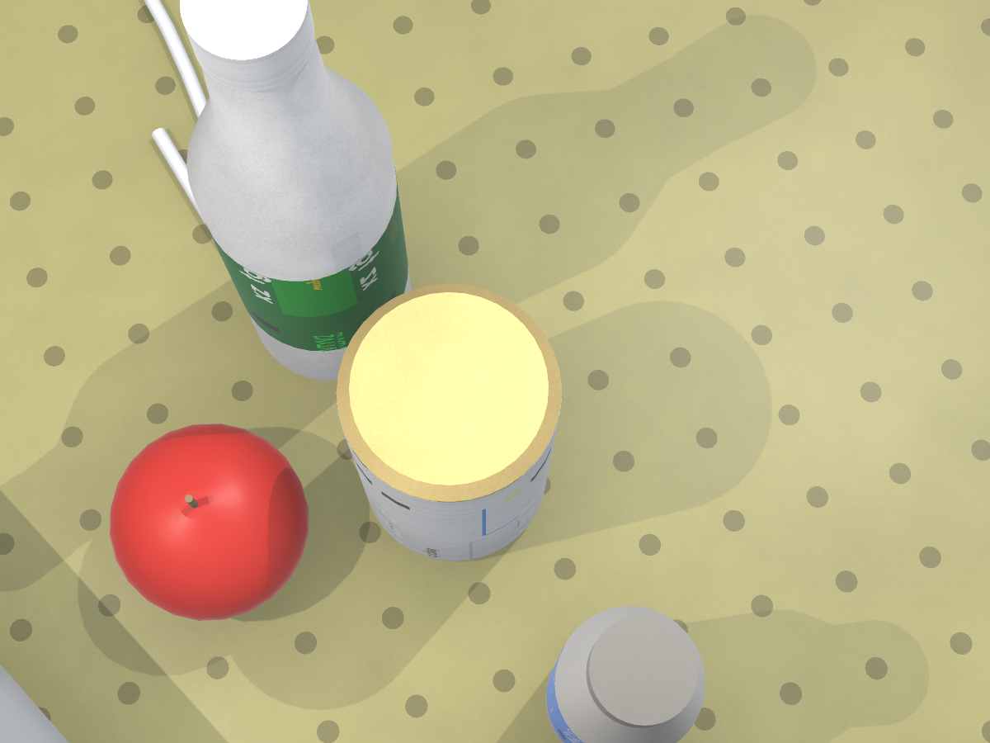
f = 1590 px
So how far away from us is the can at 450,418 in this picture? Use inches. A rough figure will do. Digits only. 18
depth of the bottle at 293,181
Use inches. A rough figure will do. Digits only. 17
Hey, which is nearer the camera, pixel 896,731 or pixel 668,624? pixel 668,624
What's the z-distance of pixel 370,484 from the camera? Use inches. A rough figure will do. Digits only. 19
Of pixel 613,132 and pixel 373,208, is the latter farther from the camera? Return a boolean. False
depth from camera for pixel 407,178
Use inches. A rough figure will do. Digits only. 24
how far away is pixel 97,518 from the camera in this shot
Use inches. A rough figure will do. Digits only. 23
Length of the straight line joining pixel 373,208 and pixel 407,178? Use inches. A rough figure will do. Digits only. 6
